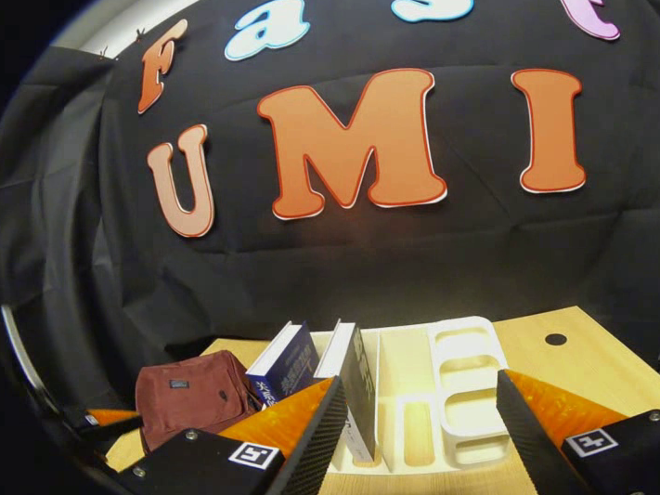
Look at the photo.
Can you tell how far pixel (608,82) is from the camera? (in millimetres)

322mm

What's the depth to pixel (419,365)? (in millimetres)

485mm

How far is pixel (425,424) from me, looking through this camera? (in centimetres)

41cm

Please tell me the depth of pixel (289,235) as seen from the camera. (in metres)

0.67m

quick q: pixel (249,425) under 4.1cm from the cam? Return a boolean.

false

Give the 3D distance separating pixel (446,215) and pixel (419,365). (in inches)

13in

